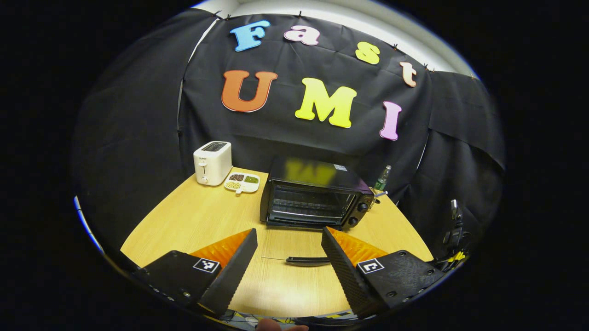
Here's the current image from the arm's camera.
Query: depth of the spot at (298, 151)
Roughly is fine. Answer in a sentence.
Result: The camera is separated from the spot at (298, 151) by 32 inches.
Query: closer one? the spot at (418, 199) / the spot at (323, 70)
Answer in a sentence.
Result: Out of the spot at (418, 199) and the spot at (323, 70), closest to the camera is the spot at (323, 70).
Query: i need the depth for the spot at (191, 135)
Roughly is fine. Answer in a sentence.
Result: From the lens, the spot at (191, 135) is about 28 inches away.
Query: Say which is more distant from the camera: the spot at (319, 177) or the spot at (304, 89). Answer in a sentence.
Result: Seen from the camera, of the spot at (319, 177) and the spot at (304, 89) the further one is the spot at (304, 89).
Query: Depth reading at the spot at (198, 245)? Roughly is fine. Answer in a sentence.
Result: The spot at (198, 245) appears at a camera distance of 11 inches.
